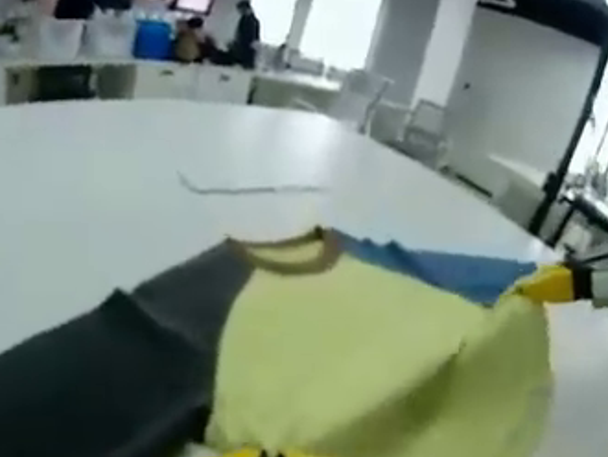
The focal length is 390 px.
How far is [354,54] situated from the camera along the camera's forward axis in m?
5.035

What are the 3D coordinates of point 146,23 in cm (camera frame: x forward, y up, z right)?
(203.2, 130.4, -91.8)

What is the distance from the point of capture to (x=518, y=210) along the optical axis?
210.5 centimetres

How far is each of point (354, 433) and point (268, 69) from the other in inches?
122.10

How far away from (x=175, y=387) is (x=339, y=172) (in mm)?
590

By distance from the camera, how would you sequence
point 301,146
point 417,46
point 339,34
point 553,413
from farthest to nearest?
point 339,34 > point 417,46 > point 301,146 > point 553,413

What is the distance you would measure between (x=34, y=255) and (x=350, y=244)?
345 mm

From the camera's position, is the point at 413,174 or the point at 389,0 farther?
the point at 389,0

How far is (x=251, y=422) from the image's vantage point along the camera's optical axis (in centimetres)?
20.6

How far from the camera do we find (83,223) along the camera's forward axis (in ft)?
1.168

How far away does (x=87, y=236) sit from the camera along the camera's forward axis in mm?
337

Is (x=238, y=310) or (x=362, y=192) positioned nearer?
(x=238, y=310)

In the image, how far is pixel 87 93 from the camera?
2598 millimetres

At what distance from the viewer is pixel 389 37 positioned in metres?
4.221

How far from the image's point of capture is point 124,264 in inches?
12.47

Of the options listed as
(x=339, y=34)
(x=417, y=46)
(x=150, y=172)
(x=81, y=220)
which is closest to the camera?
(x=81, y=220)

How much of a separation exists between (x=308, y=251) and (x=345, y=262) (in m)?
0.042

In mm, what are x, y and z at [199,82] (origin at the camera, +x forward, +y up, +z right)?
(2286, 940, -629)

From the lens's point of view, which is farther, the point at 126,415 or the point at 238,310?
the point at 238,310

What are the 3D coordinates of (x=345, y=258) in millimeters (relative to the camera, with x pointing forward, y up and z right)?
(428, -33, 46)

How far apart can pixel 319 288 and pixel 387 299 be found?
0.073 metres

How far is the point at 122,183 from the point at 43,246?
0.570 feet

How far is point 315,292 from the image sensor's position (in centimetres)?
35.5
